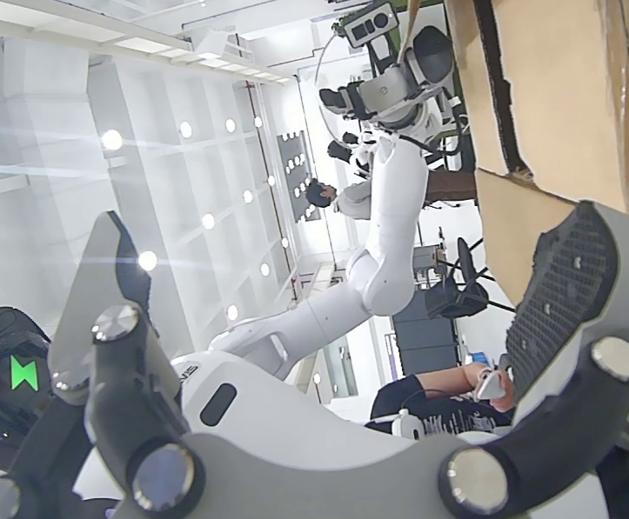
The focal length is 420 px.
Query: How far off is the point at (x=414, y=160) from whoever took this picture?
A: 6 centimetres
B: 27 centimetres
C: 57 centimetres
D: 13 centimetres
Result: C
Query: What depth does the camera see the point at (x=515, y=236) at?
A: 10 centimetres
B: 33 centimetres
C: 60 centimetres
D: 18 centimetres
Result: B
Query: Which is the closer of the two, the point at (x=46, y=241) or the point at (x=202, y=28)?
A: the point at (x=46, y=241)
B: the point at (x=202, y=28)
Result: A
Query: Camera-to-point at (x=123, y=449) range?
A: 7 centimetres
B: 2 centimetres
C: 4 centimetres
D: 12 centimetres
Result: A
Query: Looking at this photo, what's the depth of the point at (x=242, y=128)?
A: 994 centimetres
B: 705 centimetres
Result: B
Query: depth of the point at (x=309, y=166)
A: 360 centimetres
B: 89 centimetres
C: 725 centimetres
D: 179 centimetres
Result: C
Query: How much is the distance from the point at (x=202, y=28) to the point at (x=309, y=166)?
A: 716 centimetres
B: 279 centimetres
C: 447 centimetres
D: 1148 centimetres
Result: B
